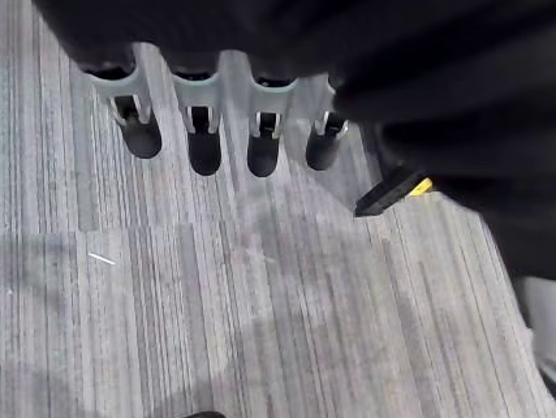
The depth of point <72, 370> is 22 in.
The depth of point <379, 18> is 2 in.
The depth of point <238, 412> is 23 in.
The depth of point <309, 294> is 27 in.
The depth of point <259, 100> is 7 in.
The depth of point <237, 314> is 25 in.
